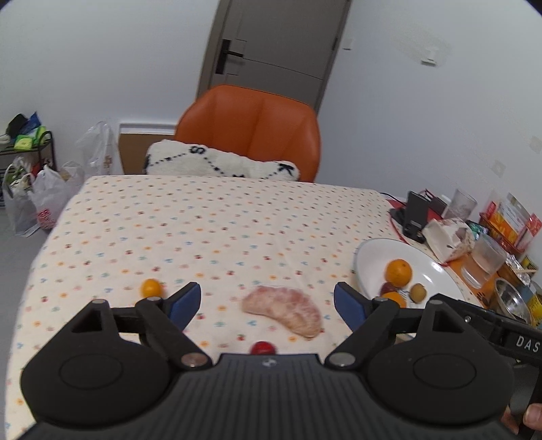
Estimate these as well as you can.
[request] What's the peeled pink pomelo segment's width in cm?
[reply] Somewhere near 4.1cm.
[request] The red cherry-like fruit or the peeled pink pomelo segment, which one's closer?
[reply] I'd say the red cherry-like fruit.
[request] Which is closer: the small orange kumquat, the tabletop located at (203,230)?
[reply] Going with the small orange kumquat.
